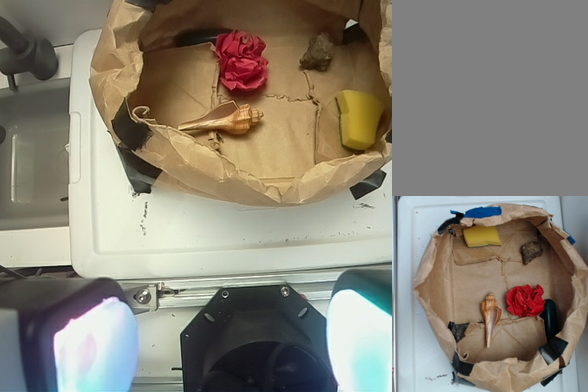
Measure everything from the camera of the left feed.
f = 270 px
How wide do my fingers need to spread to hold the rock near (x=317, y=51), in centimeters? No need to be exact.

3

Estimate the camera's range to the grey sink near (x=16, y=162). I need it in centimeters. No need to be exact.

35

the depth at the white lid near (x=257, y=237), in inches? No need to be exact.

11

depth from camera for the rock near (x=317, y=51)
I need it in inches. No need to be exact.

11

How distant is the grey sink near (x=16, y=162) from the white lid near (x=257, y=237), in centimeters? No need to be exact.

33

